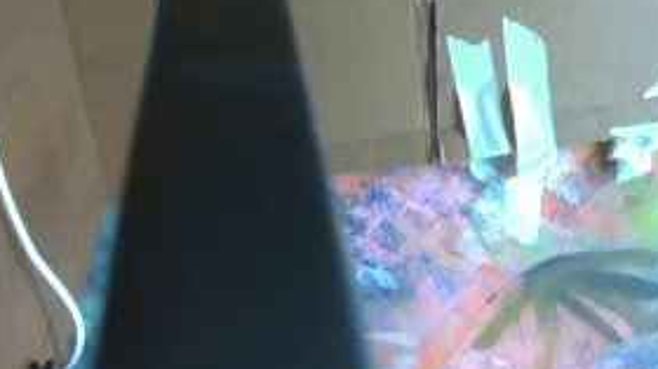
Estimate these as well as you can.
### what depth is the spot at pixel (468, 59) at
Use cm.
~98.7 centimetres

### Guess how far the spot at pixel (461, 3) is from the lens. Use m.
~0.952 metres

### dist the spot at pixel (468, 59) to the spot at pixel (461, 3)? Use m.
~0.073 metres

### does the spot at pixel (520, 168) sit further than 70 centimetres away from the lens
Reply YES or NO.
YES

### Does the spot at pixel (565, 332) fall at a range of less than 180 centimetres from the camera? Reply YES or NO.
YES

